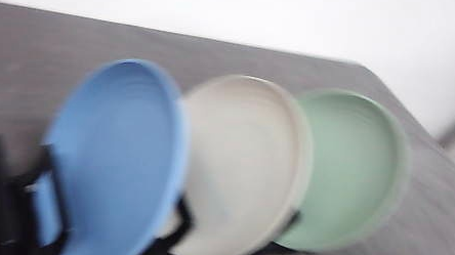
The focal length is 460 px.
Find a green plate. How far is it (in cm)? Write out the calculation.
Location: (360, 145)
Opposite edges: (335, 248), (359, 94)
Size in pixels = sqrt((359 - 335)^2 + (248 - 94)^2) = 156 px
Actual size ≈ 18.8 cm
Depth = focal length * actual size / size in pixels = 460 * 18.8 / 156 = 55.4 cm
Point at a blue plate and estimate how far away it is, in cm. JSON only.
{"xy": [116, 135], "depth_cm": 46.0}
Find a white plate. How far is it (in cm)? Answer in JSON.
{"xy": [251, 138], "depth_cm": 50.0}
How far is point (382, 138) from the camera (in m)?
0.538
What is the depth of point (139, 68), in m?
0.423
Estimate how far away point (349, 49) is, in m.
1.086
